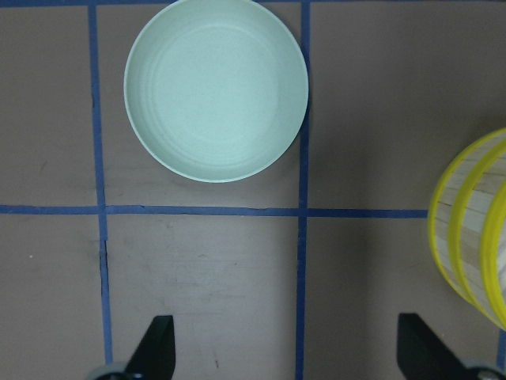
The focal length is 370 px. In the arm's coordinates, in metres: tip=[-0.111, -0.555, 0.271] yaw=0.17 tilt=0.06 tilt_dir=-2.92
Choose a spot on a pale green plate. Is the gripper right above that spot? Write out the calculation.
Pale green plate: at (217, 73)
Going straight down, the gripper lands at: (280, 214)
Gap right in the image ≈ -0.072 m
Gap up in the image ≈ 0.162 m
Image right, in the arm's axes = (cos(yaw), sin(yaw)) = (cos(0.17), sin(0.17)) = (0.986, 0.169)
Image up, in the arm's axes = (-sin(yaw), cos(yaw)) = (-0.169, 0.986)
Move = gap right * image right + gap up * image up = -0.072 * (0.986, 0.169) + 0.162 * (-0.169, 0.986) = (-0.098, 0.148) m
Target = tip + move = (-0.111, -0.555) + (-0.098, 0.148) = (-0.209, -0.407) m
Distance to move = sqrt((-0.098)^2 + 0.148^2) = 0.178 m
Lined up (within 0.02 m)? 0.178 >= 0.02, so no
